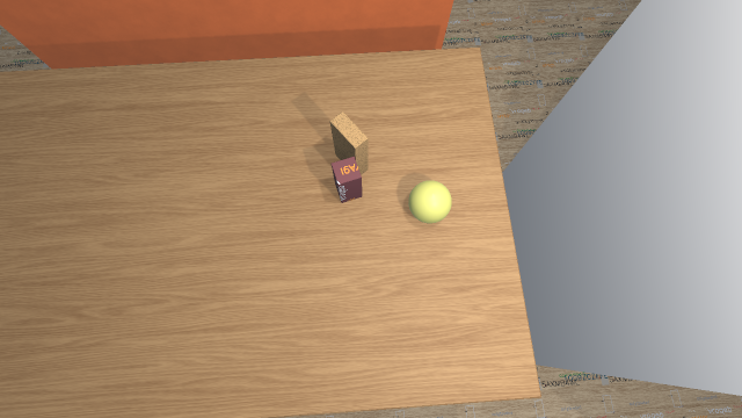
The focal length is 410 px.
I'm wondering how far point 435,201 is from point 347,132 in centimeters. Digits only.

16.1

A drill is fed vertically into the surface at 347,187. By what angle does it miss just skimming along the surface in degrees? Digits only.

1

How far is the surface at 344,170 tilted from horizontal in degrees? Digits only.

0

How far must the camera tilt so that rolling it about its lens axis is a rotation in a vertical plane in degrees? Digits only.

72

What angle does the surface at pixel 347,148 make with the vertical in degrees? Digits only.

1

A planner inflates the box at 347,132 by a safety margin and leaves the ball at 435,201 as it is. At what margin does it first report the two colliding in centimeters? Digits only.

8.3

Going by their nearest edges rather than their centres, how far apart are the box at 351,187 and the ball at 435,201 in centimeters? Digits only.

7.3

